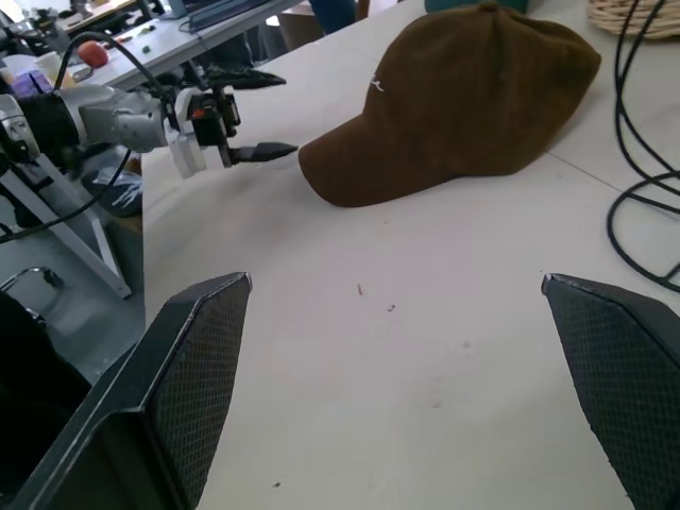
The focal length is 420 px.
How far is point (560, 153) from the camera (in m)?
0.383
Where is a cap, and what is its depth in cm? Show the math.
Position in the image: (479, 96)
Opposite edges: (377, 203), (533, 20)
Span in pixels = sqrt((533 - 377)^2 + (203 - 20)^2) = 240 px
Real span ≈ 21.7 cm
Distance from the camera = focal length * real span / span in pixels = 420 * 21.7 / 240 = 38.0 cm
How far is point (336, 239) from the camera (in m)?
0.390
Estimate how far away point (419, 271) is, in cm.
33.2
